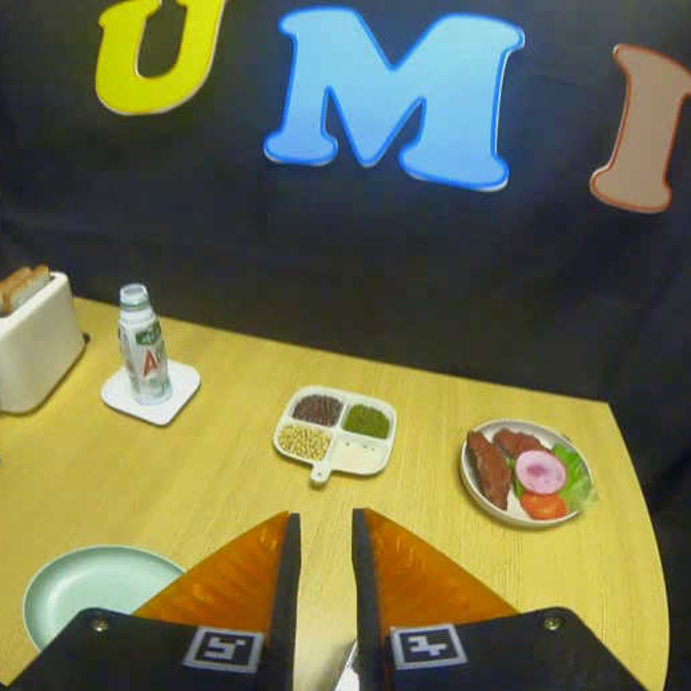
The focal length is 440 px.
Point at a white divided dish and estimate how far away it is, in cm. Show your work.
Position in the image: (358, 454)
Edge pixels: (276, 425), (390, 450)
Apparent size = √((390 − 276)² + (450 − 425)²) = 117 px
Physical size ≈ 15.5 cm
Distance from the camera = focal length × physical size ÷ apparent size = 440 × 15.5 ÷ 117 = 58.3 cm
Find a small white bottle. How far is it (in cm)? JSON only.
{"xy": [140, 328], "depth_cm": 50.7}
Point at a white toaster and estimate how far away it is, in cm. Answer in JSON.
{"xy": [16, 348], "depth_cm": 48.0}
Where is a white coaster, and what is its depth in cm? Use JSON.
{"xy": [116, 392], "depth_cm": 58.6}
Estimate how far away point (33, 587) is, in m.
0.282
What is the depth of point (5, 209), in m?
0.717
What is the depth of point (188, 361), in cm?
67.0
